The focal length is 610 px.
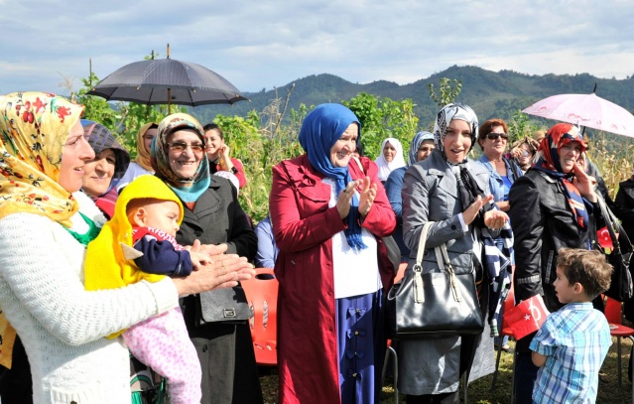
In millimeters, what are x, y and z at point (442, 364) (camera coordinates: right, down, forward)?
(706, 919, 3430)

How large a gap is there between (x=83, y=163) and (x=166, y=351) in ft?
2.41

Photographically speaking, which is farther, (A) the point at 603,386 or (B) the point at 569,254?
(A) the point at 603,386

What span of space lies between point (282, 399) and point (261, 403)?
5.9 inches

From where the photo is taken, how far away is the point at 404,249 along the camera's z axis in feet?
17.4

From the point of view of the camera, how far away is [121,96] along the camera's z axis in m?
5.97

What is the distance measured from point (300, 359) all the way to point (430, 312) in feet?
2.47

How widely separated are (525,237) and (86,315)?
2.62 m

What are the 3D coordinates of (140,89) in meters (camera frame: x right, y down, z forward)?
(-1.78, -1.13, 6.13)

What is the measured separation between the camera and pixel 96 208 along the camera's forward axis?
2420 millimetres

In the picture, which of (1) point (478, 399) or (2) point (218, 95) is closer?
(1) point (478, 399)

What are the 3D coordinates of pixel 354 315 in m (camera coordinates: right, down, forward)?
(0.20, 0.61, 3.30)

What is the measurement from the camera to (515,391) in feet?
12.6

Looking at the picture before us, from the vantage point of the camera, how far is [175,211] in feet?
7.87

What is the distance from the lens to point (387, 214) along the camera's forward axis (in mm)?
3348

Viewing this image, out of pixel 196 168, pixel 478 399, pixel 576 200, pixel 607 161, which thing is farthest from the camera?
pixel 607 161

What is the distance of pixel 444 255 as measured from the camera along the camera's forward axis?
3.39 meters

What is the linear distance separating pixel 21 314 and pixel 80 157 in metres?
0.55

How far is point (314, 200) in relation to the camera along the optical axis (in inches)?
130

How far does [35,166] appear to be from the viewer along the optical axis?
198 cm

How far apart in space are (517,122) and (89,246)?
1630cm

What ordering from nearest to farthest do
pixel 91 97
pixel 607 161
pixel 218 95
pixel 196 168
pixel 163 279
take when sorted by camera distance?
pixel 163 279, pixel 196 168, pixel 218 95, pixel 91 97, pixel 607 161

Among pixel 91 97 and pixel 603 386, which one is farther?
pixel 91 97
